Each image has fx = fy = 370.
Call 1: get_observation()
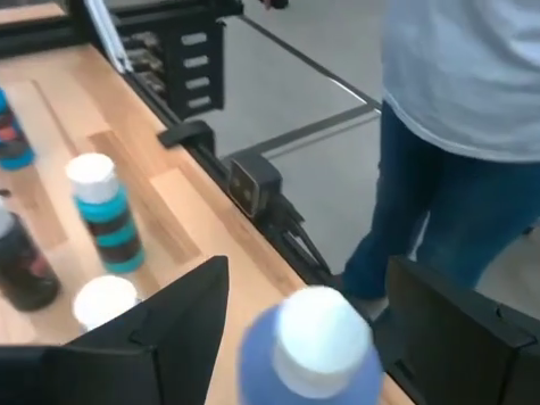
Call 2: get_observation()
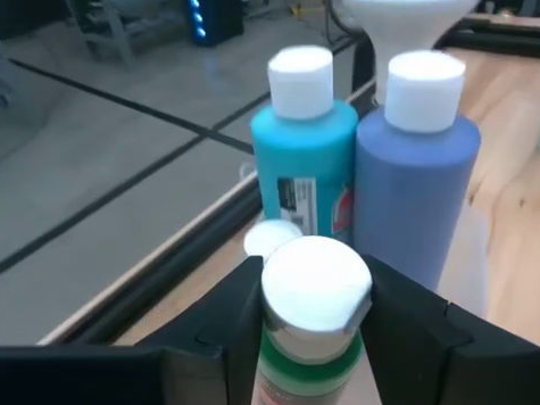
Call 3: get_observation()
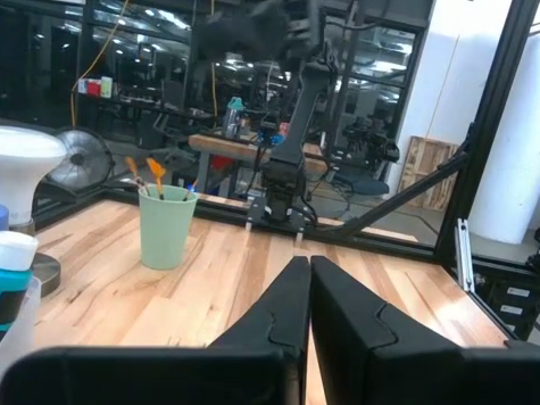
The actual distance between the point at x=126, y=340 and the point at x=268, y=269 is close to 10.5 inches.
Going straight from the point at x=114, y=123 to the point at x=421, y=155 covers 140.7 inches.
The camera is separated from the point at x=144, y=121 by 150.6 inches.
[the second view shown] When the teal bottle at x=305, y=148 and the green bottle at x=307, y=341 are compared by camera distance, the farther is the teal bottle.
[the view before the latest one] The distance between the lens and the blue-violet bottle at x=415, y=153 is 5.5 inches.
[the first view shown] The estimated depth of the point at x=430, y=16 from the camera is 17.0 inches.
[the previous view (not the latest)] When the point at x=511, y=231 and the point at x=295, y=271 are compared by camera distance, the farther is the point at x=511, y=231.
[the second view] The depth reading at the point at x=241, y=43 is 130.6 inches.
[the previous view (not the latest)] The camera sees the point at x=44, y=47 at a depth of 154.7 inches.
